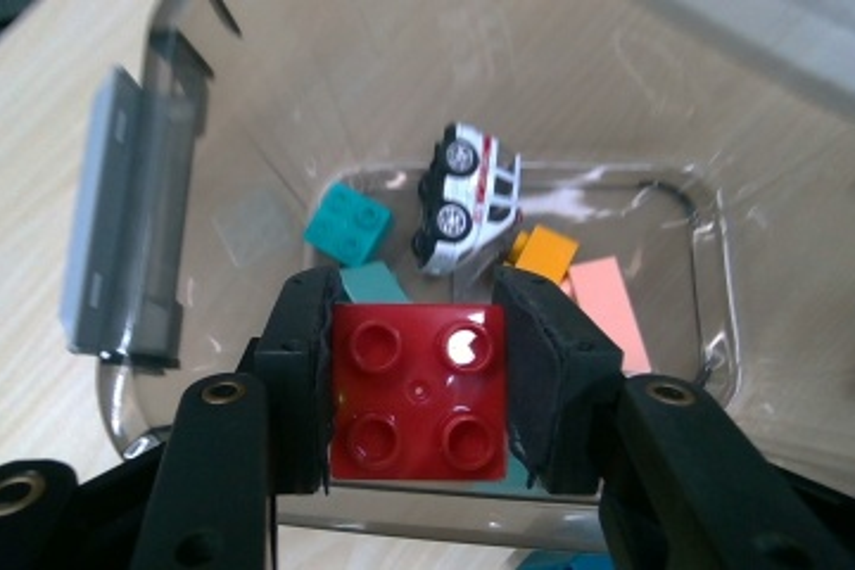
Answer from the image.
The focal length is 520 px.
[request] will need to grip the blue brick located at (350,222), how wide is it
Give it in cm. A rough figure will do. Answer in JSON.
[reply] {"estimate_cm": 3}
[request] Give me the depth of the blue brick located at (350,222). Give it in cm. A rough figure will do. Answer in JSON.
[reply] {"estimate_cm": 23}
